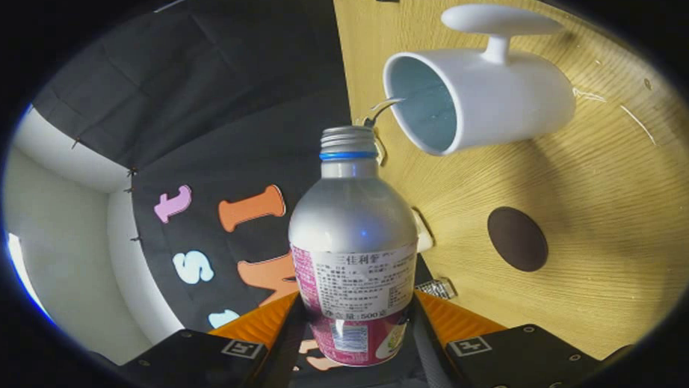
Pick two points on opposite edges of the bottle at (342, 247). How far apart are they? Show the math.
Actual span ≈ 5.9 cm
Endpoints: (293, 257), (417, 234)
Span in pixels = √((417 - 293)² + (257 - 234)²) = 126 px
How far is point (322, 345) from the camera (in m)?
0.126
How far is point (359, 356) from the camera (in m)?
0.116
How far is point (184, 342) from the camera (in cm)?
6.7
